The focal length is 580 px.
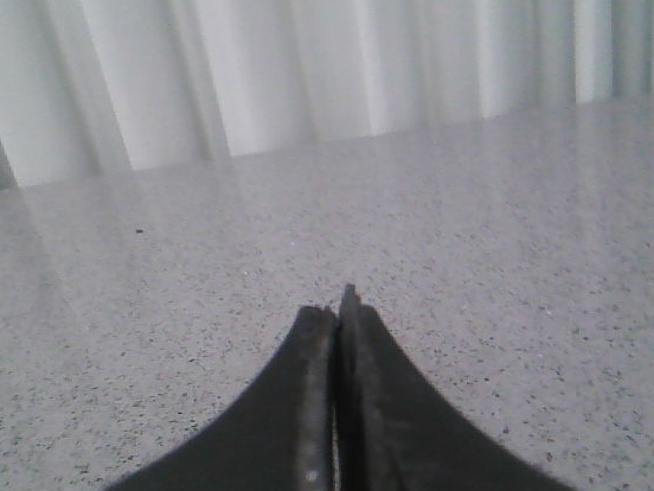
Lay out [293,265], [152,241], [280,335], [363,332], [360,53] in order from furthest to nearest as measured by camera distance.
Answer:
1. [360,53]
2. [152,241]
3. [293,265]
4. [280,335]
5. [363,332]

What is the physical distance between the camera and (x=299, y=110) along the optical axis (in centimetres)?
68.8

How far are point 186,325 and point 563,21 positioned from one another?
21.11 inches

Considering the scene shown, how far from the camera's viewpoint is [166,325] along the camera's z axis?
36.9 centimetres

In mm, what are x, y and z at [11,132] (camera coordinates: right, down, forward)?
(-376, -135, 700)

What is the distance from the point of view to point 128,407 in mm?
302

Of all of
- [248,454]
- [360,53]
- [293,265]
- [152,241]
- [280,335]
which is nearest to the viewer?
[248,454]

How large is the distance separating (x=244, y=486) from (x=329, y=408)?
2.6 cm

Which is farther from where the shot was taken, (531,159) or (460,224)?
(531,159)

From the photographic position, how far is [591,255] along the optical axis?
354mm

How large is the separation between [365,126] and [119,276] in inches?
13.84

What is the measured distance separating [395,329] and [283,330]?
0.214 ft

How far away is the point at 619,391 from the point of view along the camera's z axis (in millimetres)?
251

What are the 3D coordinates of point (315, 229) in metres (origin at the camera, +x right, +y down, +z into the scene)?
(-0.009, -0.013, 0.464)

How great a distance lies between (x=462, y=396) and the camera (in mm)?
264

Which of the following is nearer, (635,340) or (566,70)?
(635,340)

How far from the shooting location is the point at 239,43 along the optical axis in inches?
25.30

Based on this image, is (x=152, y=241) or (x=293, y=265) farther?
(x=152, y=241)

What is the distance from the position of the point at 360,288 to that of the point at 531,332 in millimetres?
110

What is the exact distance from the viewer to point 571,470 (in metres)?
0.220

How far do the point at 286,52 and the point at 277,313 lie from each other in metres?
0.399

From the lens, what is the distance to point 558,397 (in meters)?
0.253

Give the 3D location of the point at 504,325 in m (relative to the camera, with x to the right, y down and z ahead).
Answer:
(0.093, 0.042, 0.306)
